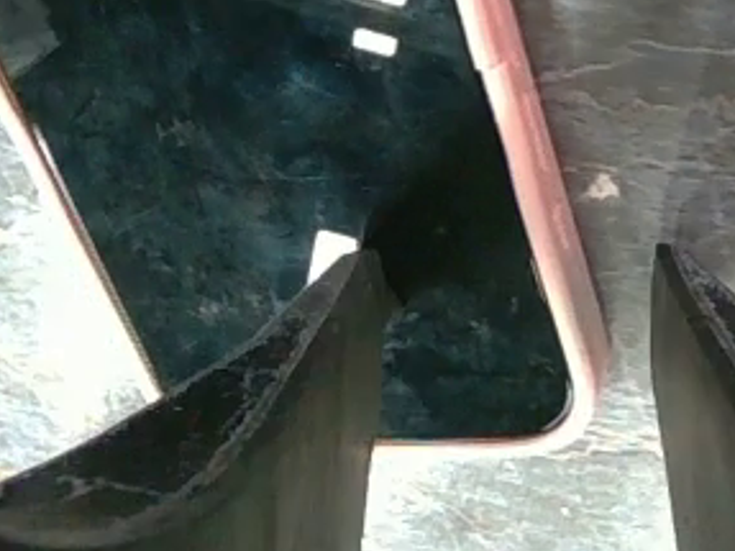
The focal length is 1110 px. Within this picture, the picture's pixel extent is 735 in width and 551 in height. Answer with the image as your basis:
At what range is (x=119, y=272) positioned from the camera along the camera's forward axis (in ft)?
0.61

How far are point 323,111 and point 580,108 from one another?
0.03 m

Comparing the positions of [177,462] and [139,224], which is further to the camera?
[139,224]

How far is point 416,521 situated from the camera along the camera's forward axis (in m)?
0.20

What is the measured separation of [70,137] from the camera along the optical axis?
171 mm

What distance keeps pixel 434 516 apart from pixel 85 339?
6.9 centimetres

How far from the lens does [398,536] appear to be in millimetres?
203

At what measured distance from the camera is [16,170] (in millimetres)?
189

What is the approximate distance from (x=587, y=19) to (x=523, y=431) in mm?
66

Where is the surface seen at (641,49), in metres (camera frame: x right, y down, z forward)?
(0.034, -0.028, 0.132)

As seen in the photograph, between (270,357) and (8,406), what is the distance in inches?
5.21

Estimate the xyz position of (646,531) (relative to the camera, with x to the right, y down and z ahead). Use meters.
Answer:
(0.045, 0.041, 0.179)

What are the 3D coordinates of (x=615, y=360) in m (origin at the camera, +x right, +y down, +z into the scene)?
(0.037, 0.012, 0.162)

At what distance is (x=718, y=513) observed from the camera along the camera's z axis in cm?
10.0

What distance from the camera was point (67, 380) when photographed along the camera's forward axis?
0.21 m

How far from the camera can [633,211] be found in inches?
5.74

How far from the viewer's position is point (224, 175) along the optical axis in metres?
0.16
